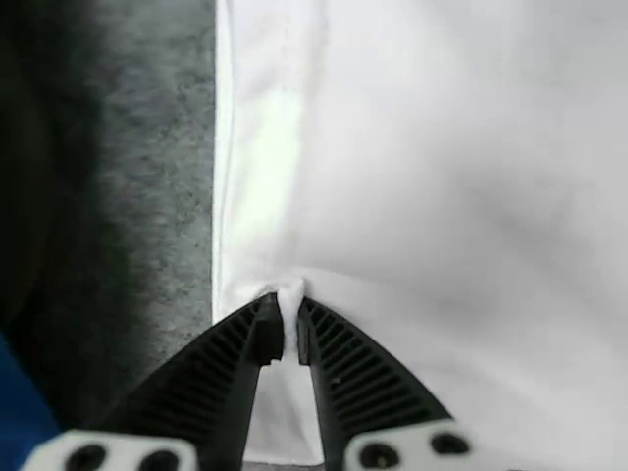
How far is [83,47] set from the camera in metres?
0.11

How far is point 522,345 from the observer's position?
0.13 metres

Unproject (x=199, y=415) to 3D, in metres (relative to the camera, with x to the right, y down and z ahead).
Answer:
(-0.019, 0.034, 0.084)

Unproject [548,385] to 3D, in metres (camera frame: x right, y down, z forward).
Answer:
(0.072, 0.045, 0.132)

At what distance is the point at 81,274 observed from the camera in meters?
0.12

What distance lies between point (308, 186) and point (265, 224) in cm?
1.5

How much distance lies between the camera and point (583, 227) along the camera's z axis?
0.395 feet

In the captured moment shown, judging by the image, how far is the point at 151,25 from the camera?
0.342 feet

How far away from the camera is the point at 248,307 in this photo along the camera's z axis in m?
0.12

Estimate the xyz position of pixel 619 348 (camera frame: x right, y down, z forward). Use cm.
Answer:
(9.2, 3.4, 12.9)

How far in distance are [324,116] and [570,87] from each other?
60mm

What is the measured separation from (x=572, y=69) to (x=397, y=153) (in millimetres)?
45

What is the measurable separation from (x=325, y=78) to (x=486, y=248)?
0.207ft

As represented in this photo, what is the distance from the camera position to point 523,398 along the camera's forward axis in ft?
0.43

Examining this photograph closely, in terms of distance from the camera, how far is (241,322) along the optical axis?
11.1 centimetres

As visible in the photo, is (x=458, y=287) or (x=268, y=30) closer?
(x=268, y=30)

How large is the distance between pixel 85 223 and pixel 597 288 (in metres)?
0.14

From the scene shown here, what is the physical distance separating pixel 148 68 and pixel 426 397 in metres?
0.10

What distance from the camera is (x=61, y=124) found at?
0.11 meters

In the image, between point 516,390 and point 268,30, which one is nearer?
point 268,30

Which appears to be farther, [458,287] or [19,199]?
[458,287]
